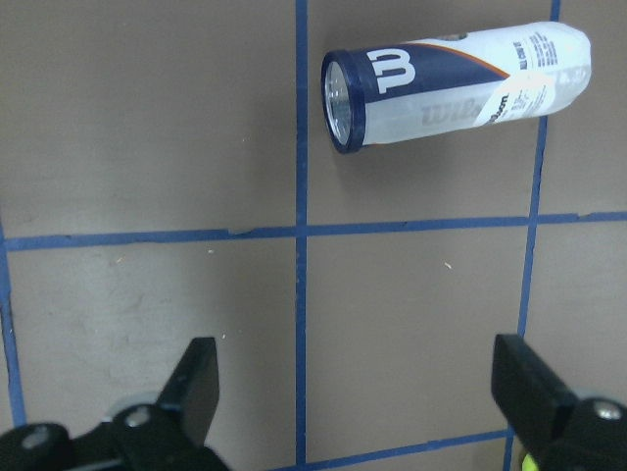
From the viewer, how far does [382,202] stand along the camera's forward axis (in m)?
0.37

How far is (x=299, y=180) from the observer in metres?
0.35

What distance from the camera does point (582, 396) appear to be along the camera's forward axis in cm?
47.7

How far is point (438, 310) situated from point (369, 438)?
0.13m

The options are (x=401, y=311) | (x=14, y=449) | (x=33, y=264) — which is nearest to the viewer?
(x=14, y=449)

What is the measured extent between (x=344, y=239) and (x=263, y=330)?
0.10 metres

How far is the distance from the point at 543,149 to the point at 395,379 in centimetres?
24.7

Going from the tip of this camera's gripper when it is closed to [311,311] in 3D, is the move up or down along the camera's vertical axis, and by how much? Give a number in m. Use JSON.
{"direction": "down", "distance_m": 0.024}

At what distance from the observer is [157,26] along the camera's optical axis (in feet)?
1.04

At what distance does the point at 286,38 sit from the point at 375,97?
94 mm

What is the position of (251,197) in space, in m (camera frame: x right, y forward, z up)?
(-0.054, 0.350, 0.028)

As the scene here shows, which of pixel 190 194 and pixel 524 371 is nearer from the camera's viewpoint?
pixel 524 371

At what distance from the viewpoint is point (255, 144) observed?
342 millimetres

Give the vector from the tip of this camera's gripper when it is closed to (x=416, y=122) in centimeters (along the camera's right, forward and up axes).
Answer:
(5.2, 14.8, 11.3)

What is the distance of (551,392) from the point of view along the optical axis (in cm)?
11.0

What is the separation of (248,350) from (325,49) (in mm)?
239

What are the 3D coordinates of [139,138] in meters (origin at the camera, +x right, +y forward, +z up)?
(-0.130, 0.326, 0.068)

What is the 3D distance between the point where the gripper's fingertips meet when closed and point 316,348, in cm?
22.6

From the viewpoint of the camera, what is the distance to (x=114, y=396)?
14.31 inches

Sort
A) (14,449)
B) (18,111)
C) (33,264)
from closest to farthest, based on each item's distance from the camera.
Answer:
(14,449) → (18,111) → (33,264)

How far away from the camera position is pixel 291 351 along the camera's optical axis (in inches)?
14.94

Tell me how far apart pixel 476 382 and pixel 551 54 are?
11.28 inches

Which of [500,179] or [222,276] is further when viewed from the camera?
[500,179]

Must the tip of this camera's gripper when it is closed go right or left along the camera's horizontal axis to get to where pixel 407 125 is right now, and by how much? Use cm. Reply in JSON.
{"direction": "right", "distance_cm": 4.6}

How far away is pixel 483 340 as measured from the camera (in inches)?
16.53

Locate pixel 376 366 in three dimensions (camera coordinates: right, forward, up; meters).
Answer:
(0.047, 0.393, -0.113)
